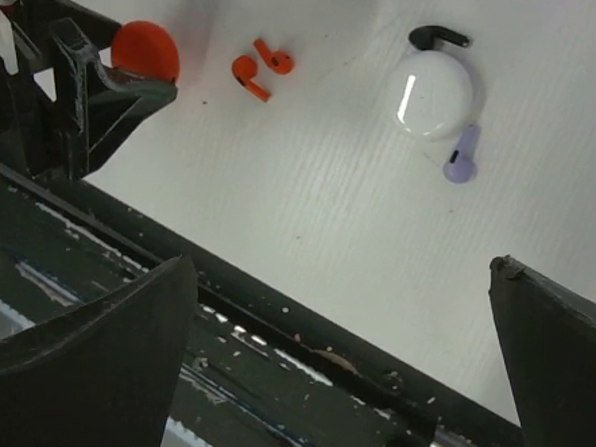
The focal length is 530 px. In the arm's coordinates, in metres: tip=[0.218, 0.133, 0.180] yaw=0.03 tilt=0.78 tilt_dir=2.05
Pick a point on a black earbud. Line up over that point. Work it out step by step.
Black earbud: at (424, 38)
Where the gripper would land: (456, 183)
Error right in the picture ~ -0.021 m
Error up in the picture ~ 0.079 m
Picture right, in the arm's axes = (cos(yaw), sin(yaw)) = (cos(0.03), sin(0.03)) = (1.000, 0.030)
Picture up, in the arm's axes = (-sin(yaw), cos(yaw)) = (-0.030, 1.000)
Move = error right * picture right + error up * picture up = -0.021 * (1.000, 0.030) + 0.079 * (-0.030, 1.000) = (-0.023, 0.078) m
Target = tip + move = (0.218, 0.133) + (-0.023, 0.078) = (0.195, 0.211) m
Length of the move = sqrt((-0.023)**2 + 0.078**2) = 0.081 m
Lined up before the move (within 0.02 m)? 0.081 >= 0.02, so no
